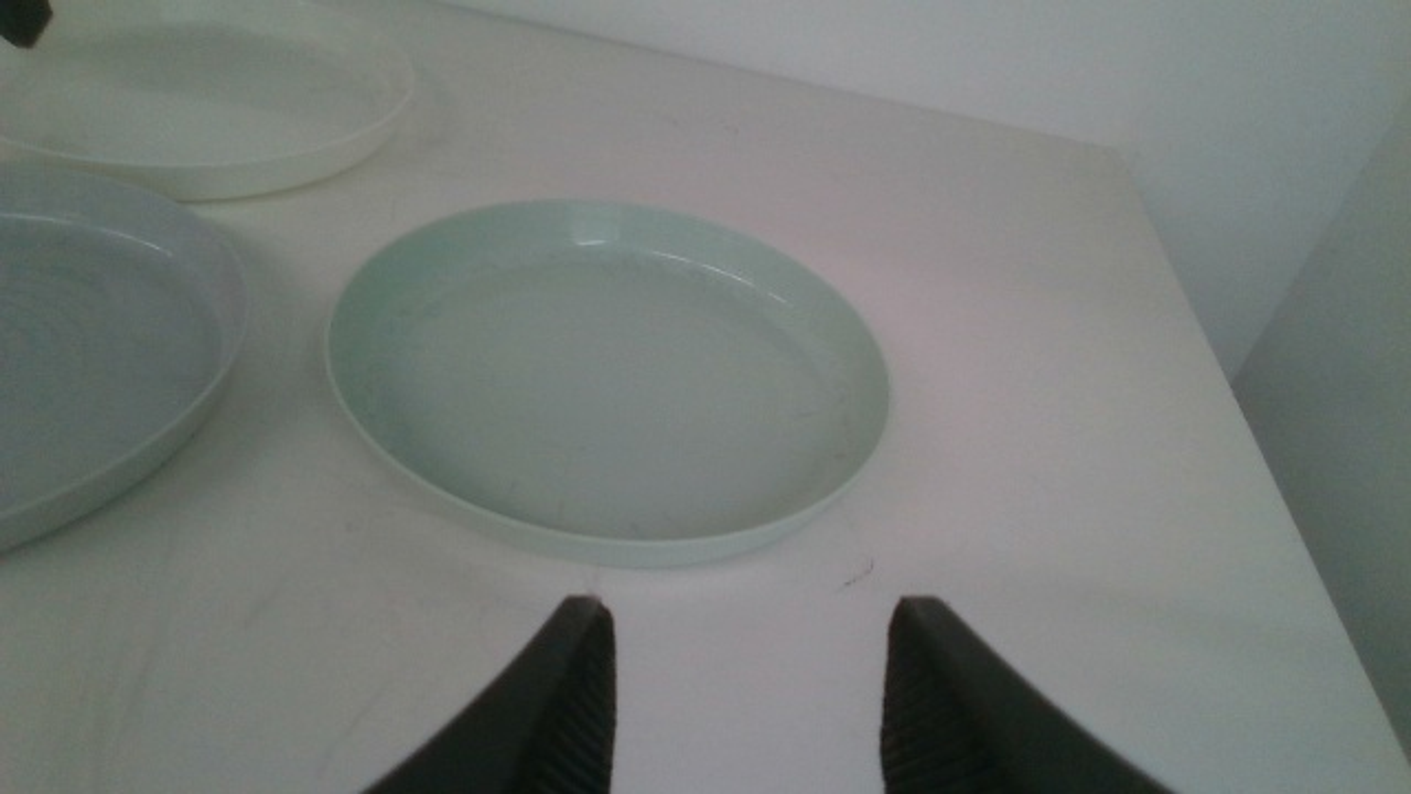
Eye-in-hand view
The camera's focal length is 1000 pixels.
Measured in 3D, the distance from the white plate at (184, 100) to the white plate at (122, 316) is 16 centimetres.
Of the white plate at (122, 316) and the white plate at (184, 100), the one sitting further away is the white plate at (184, 100).
